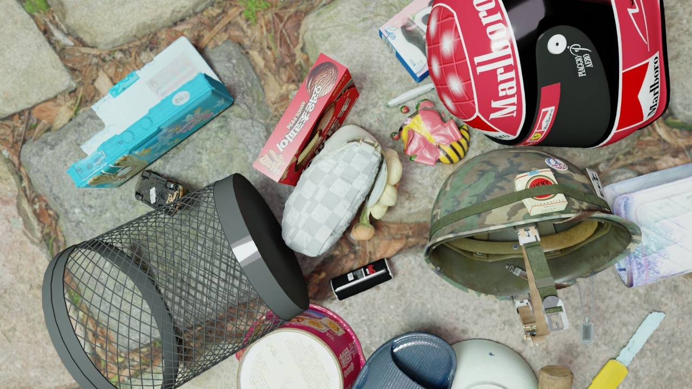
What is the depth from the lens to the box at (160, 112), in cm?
68.4
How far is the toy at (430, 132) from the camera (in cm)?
65.6
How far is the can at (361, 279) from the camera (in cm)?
66.6
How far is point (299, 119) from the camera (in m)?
0.61
